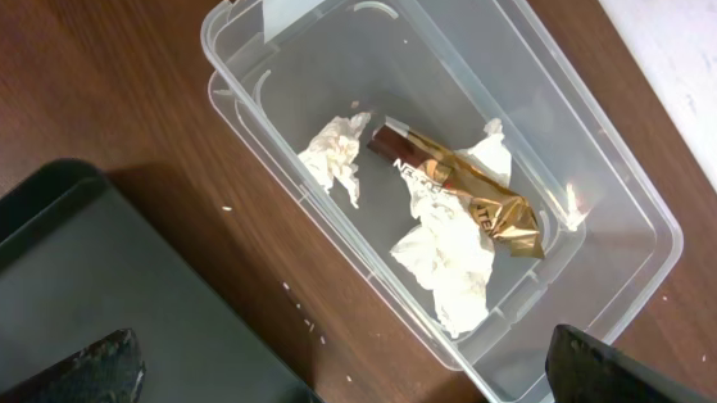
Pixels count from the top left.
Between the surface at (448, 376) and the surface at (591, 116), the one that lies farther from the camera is the surface at (448, 376).
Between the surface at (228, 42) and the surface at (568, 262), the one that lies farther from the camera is the surface at (568, 262).
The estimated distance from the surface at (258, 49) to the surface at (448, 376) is 31.6 centimetres.
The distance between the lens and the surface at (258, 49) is 31.8 centimetres.
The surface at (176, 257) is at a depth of 31.2 centimetres.
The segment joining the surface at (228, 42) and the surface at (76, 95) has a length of 13.5 centimetres.
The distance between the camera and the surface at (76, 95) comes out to 30.2 centimetres.
